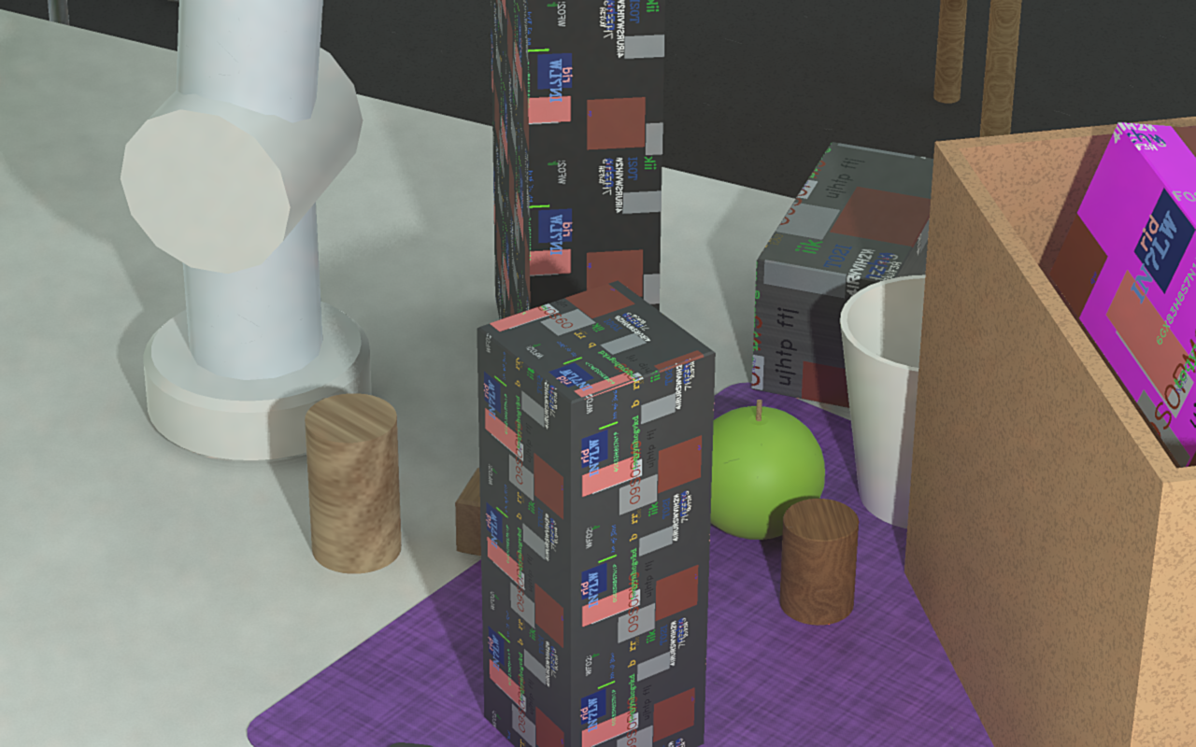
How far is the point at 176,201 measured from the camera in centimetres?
139.1

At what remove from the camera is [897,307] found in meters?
1.418

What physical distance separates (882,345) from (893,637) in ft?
0.512

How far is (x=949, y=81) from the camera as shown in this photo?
3.227 meters

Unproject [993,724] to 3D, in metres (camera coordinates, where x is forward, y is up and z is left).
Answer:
(1.267, -0.147, -0.166)

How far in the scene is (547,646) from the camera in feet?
3.981

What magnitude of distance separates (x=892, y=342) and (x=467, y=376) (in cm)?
22.6

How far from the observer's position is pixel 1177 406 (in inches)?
46.27

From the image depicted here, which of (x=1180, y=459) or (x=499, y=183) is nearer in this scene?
(x=1180, y=459)

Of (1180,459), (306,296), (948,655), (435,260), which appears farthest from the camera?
(435,260)

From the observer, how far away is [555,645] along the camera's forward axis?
1.207 metres

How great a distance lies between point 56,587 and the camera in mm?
1365

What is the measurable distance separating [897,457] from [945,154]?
18.3cm

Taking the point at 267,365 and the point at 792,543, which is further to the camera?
the point at 267,365

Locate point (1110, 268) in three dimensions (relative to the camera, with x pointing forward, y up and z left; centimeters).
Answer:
(122.0, 4.2, -20.6)

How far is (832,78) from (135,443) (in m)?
1.918

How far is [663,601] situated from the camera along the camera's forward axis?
1.215 m
